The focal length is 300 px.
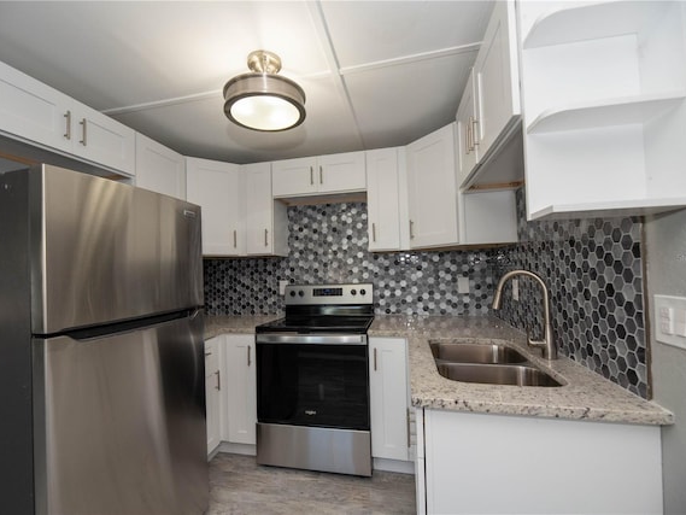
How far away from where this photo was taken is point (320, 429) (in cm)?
187

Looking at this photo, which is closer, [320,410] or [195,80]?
[195,80]

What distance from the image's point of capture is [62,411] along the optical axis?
891mm

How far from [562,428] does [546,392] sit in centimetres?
10

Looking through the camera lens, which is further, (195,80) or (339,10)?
(195,80)

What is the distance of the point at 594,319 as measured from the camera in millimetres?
1100

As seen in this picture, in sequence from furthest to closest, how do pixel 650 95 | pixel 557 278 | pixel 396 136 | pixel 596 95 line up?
pixel 396 136, pixel 557 278, pixel 596 95, pixel 650 95

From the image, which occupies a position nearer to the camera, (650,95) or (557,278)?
(650,95)

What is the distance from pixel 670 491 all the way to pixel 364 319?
1.63m

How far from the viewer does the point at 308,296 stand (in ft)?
8.15

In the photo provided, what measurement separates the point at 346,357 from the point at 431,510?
0.99 meters

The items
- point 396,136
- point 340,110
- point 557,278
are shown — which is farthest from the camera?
point 396,136

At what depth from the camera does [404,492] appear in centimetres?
172

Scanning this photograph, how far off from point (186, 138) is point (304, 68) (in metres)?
1.11

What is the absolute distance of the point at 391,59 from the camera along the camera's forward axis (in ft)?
4.50

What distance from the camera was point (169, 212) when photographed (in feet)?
4.28

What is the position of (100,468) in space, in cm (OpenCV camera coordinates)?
(-81, 70, 98)

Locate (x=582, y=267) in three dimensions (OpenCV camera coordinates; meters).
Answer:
(0.90, 0.04, 1.17)

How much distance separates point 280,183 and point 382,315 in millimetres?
1308

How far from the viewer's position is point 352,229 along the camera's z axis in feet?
8.33

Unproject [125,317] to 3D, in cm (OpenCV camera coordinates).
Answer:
(-80, 22, 109)

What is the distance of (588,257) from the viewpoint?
1129 millimetres

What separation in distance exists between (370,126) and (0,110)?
68.6 inches
